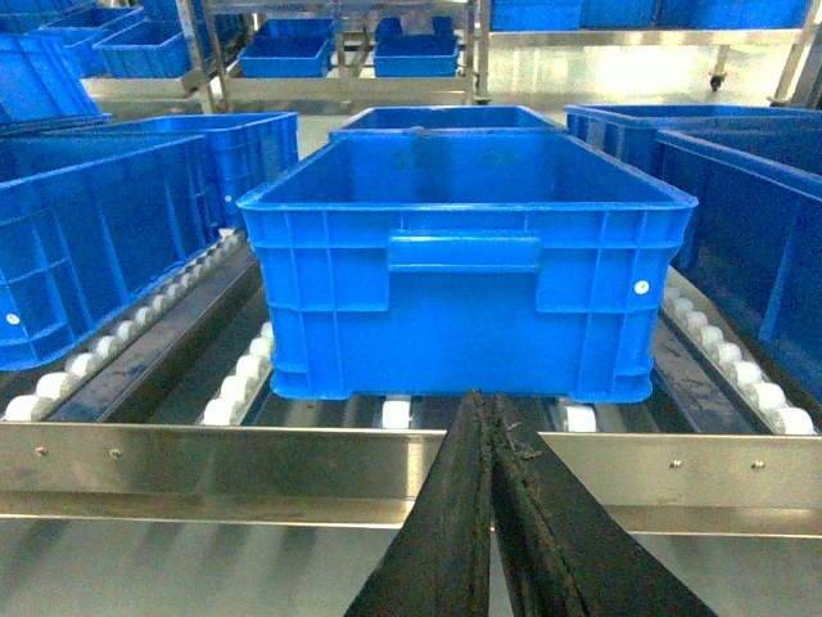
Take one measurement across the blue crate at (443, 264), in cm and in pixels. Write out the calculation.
Physical span ≈ 29.2 cm
Edge pixels: (260, 263), (666, 266)
Span in the image = sqrt((666 - 260)^2 + (266 - 263)^2) = 406 px
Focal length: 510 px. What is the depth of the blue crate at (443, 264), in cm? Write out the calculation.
Depth = focal length * physical span / span in the image = 510 * 29.2 / 406 = 36.7 cm
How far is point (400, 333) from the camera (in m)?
0.395
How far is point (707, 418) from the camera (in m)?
0.371
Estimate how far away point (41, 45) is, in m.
1.037
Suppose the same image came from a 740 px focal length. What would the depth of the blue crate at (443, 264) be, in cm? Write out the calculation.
Depth = focal length * physical span / span in the image = 740 * 29.2 / 406 = 53.2 cm
